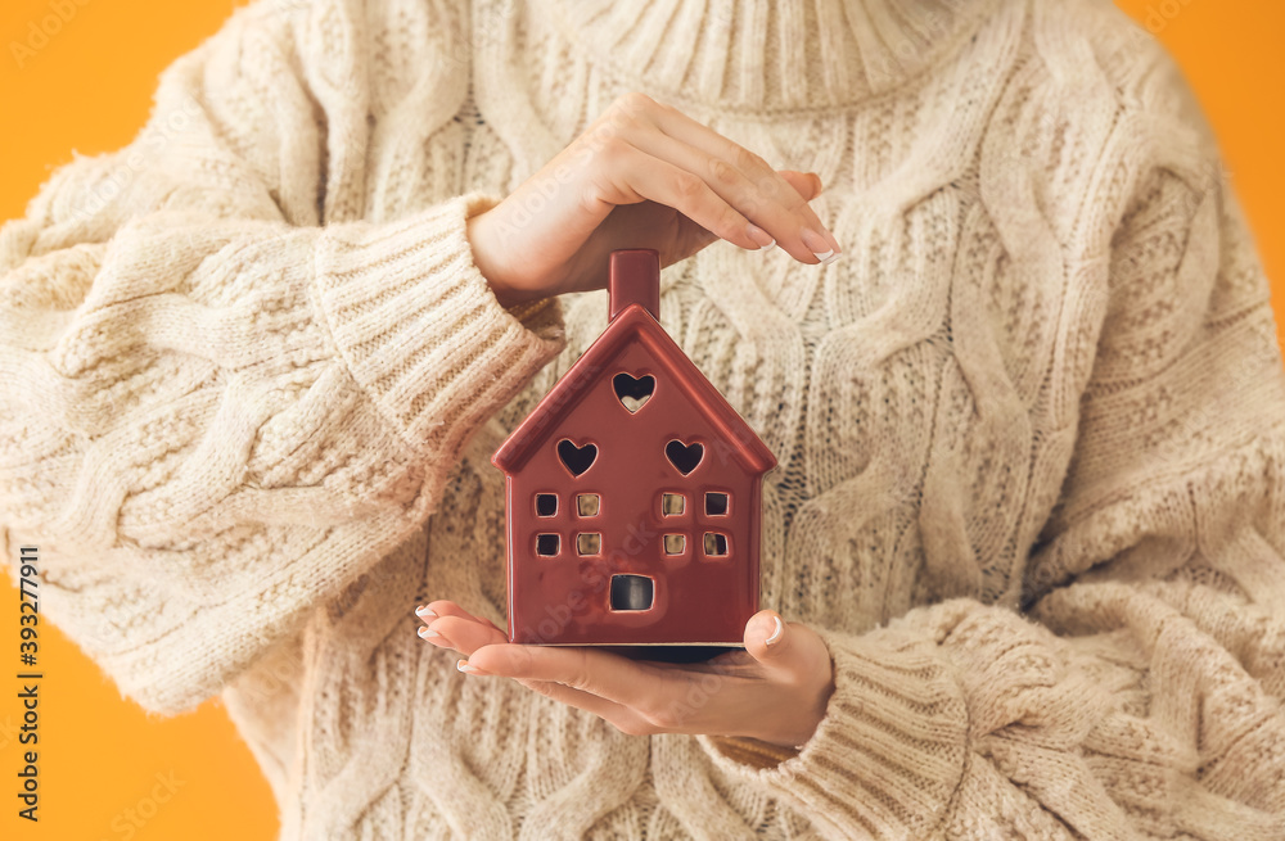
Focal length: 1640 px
### how long the red house figurine at pixel (634, 492) is?
around 0.165 m

### Planning a pinch grasp: is the red house figurine at pixel (634, 492) narrower than the 0.05 m finger gap? True or false?
false

### Can you tell how far the red house figurine at pixel (634, 492) is from the camera?
around 0.687 m

